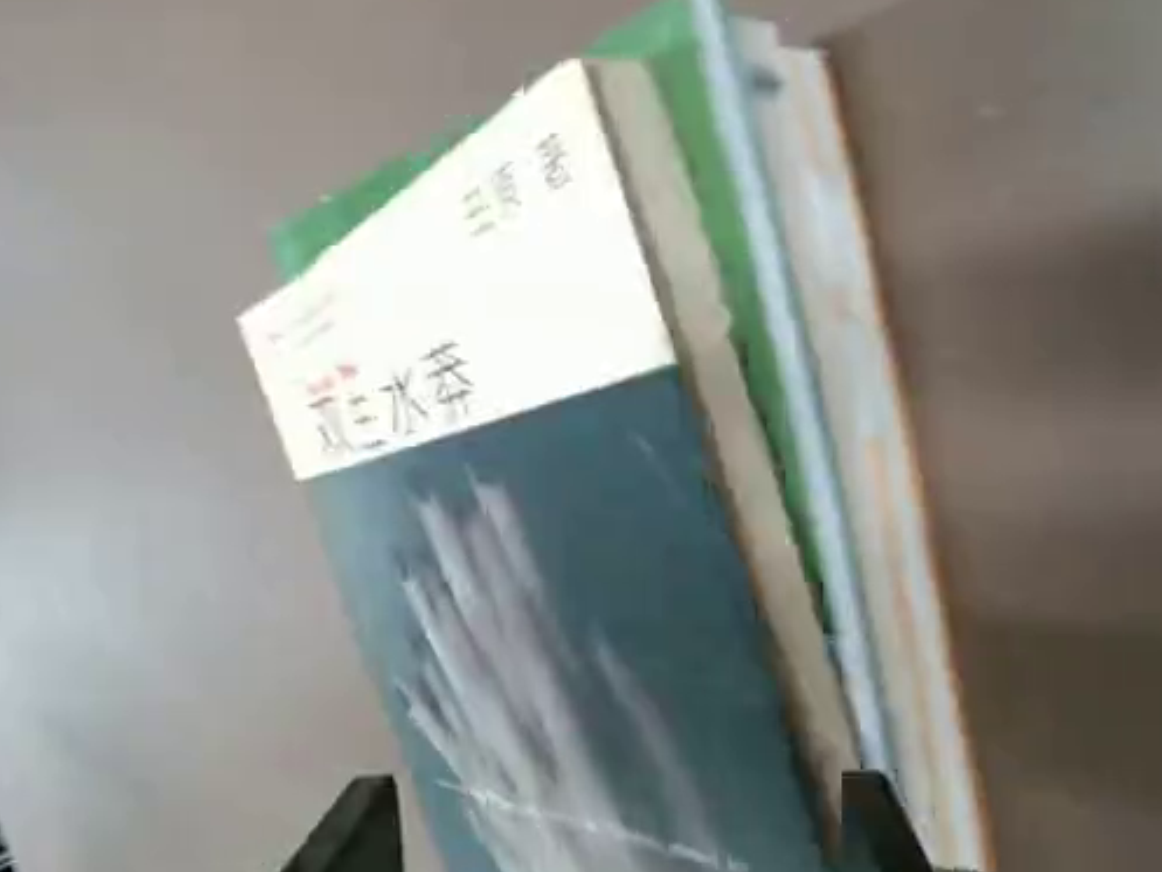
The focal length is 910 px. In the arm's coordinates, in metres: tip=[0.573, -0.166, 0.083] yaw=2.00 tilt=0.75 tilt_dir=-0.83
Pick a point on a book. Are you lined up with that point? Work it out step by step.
Book: pixel (503, 382)
Where the gripper would land, going straight down: (702, 738)
Gap right in the picture ~ -0.049 m
Gap up in the picture ~ 0.061 m
Picture right, in the arm's axes = (cos(yaw), sin(yaw)) = (cos(2.00), sin(2.00)) = (-0.416, 0.909)
Picture up, in the arm's axes = (-sin(yaw), cos(yaw)) = (-0.909, -0.416)
Move = gap right * picture right + gap up * picture up = -0.049 * (-0.416, 0.909) + 0.061 * (-0.909, -0.416) = (-0.035, -0.070) m
New position = tip + move = (0.573, -0.166) + (-0.035, -0.070) = (0.538, -0.236) m
Length of the move = sqrt((-0.035)**2 + (-0.070)**2) = 0.078 m
Lined up (within 0.02 m)? 0.078 >= 0.02, so no
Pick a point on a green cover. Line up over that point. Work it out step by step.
Green cover: pixel (660, 38)
Where the gripper would land, going straight down: (702, 738)
Gap right in the picture ~ -0.020 m
Gap up in the picture ~ 0.122 m
Picture right, in the arm's axes = (cos(yaw), sin(yaw)) = (cos(2.00), sin(2.00)) = (-0.416, 0.909)
Picture up, in the arm's axes = (-sin(yaw), cos(yaw)) = (-0.909, -0.416)
Move = gap right * picture right + gap up * picture up = -0.020 * (-0.416, 0.909) + 0.122 * (-0.909, -0.416) = (-0.103, -0.069) m
New position = tip + move = (0.573, -0.166) + (-0.103, -0.069) = (0.470, -0.235) m
Length of the move = sqrt((-0.103)**2 + (-0.069)**2) = 0.124 m
Lined up before the move (within 0.02 m)? 0.124 >= 0.02, so no
